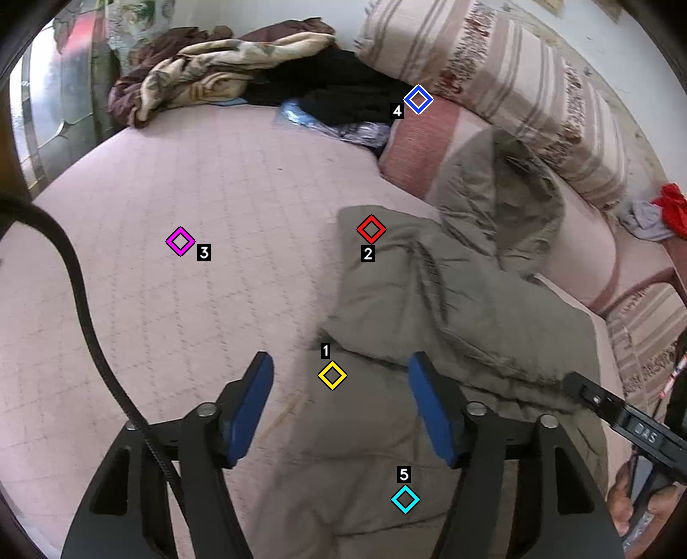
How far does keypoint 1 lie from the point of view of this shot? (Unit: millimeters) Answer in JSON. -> {"estimate_mm": 176}
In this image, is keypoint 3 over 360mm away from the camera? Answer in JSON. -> {"estimate": false}
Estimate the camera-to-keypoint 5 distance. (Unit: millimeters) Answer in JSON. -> {"estimate_mm": 138}
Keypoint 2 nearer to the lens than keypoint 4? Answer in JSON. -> {"estimate": true}
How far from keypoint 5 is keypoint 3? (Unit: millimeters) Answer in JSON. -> {"estimate_mm": 309}
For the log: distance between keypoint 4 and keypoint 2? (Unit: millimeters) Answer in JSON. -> {"estimate_mm": 396}
